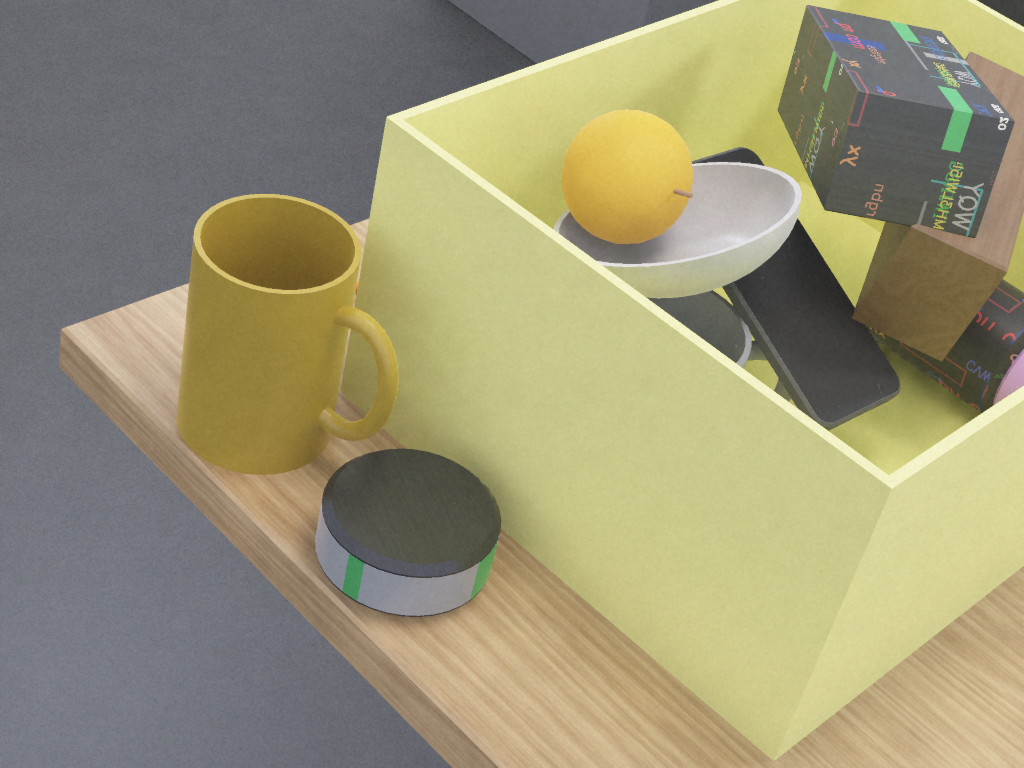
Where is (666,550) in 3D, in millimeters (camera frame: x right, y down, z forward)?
(70, 75, 837)

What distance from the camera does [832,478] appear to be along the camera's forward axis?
750 mm

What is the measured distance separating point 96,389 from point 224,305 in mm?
146

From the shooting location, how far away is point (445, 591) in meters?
0.852

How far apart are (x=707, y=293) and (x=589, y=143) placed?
4.64 inches

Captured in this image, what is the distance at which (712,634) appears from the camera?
0.836 m

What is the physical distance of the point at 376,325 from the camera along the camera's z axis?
86.7 cm

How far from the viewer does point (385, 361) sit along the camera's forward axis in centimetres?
86.9

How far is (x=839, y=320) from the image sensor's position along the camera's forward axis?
967 millimetres

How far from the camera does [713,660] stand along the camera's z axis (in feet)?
2.760

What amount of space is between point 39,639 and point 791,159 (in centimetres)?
91.2

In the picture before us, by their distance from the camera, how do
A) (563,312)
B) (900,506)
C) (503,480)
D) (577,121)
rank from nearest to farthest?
1. (900,506)
2. (563,312)
3. (503,480)
4. (577,121)

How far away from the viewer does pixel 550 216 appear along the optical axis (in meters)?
1.016

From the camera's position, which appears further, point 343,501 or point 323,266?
point 323,266

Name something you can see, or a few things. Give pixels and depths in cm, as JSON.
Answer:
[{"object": "bowl", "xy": [703, 229], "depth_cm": 92.9}, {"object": "can", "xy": [407, 532], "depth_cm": 85.4}]

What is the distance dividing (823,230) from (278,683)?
805 millimetres

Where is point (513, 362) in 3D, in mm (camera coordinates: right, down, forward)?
(1, -10, 867)

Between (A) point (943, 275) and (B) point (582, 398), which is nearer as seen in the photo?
(B) point (582, 398)
